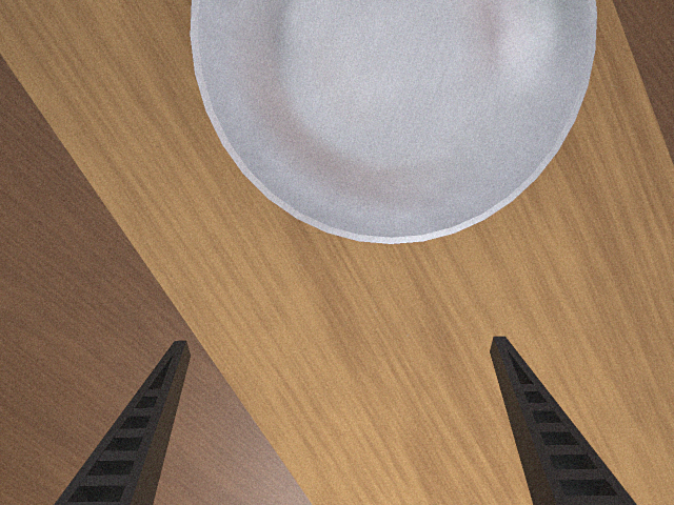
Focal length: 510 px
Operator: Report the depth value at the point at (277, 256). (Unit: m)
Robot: About 0.273 meters
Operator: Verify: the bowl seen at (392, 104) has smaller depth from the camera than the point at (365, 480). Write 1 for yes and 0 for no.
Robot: 1
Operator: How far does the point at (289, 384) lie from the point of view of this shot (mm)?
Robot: About 291 millimeters
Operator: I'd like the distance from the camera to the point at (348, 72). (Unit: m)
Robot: About 0.251 meters
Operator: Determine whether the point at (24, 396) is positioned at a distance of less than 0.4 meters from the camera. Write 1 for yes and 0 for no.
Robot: 1
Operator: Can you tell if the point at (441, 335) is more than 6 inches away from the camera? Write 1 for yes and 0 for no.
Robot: 1
